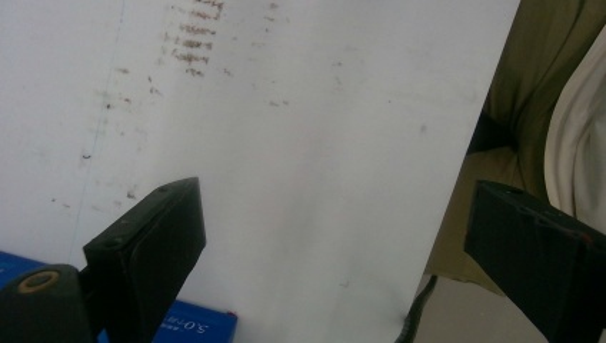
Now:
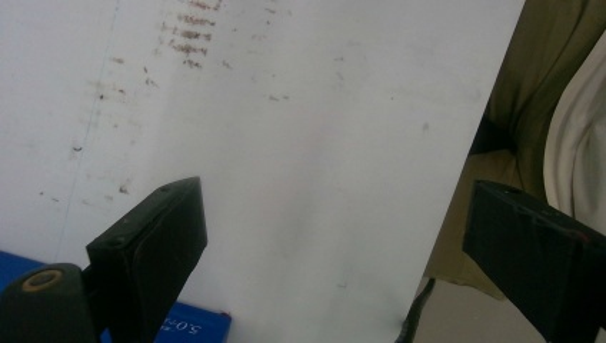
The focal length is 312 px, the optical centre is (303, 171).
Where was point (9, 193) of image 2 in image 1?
[23, 200]
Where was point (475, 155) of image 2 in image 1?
[475, 153]
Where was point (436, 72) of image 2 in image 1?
[433, 74]
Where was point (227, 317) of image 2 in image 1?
[234, 317]
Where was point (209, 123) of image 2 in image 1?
[212, 129]
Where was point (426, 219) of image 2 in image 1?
[426, 218]
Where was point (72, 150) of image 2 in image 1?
[81, 158]
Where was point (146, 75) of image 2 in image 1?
[150, 84]
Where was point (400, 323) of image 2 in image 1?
[402, 321]
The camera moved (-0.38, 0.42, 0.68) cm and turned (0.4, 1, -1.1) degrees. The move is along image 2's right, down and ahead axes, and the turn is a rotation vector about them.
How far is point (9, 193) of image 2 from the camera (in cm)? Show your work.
Match in image 1: (23, 200)
Lens distortion: small
Without the rotation = (23, 200) rotated by (-0.4, -1, 1.1) degrees = (12, 197)
Shift in y = 197 - 193 = 4 px, too small to triangulate
Depth ~ 25.7 cm
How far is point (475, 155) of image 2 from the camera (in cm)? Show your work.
Match in image 1: (475, 153)
Lens distortion: small
Without the rotation = (475, 153) rotated by (-0.4, -1, 1.1) degrees = (468, 159)
Shift in x = 468 - 475 = -7 px, too small to triangulate
Depth ~ 43.6 cm
